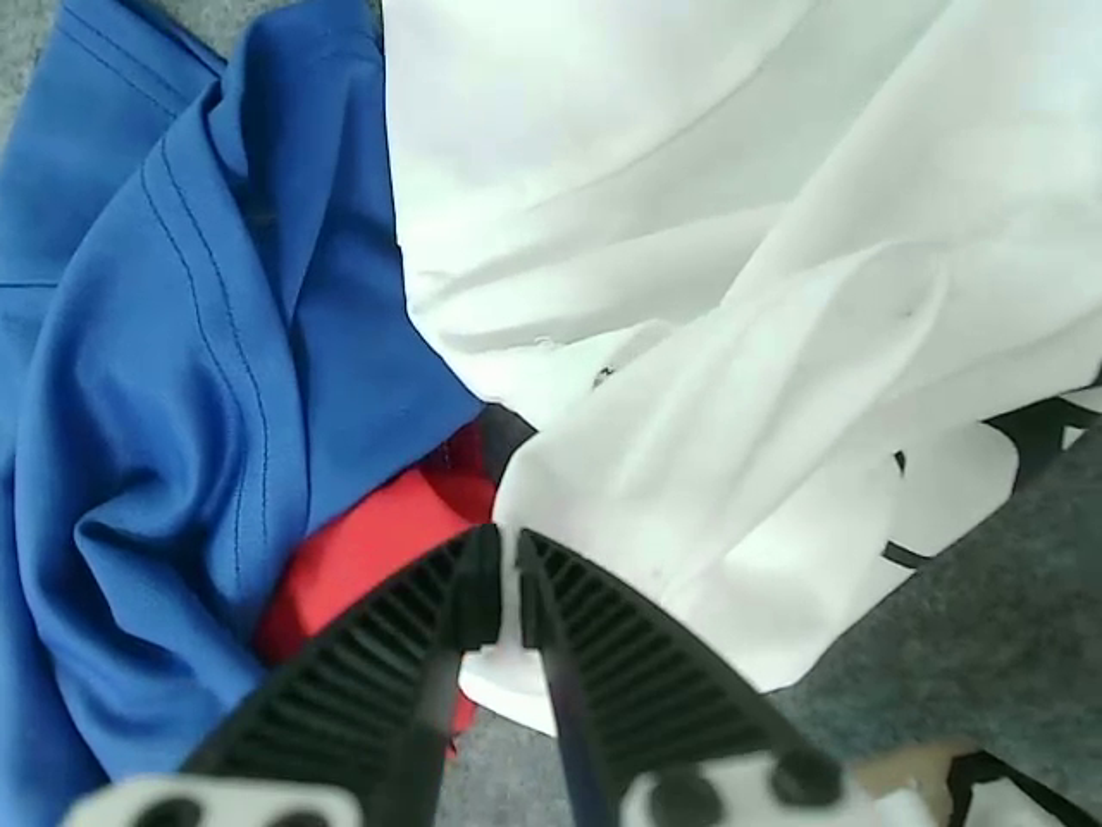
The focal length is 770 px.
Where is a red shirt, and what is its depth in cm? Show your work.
Position in the image: (353, 553)
Edge pixels: (258, 626), (483, 469)
Span in the image = √((483 - 258)² + (626 - 469)²) = 274 px
Physical span ≈ 7.0 cm
Distance from the camera = focal length × physical span / span in the image = 770 × 7.0 / 274 = 19.7 cm
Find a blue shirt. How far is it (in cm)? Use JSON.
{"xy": [173, 347], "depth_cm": 18.2}
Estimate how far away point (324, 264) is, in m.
0.188
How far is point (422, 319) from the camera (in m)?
0.188
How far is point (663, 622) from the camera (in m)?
0.104
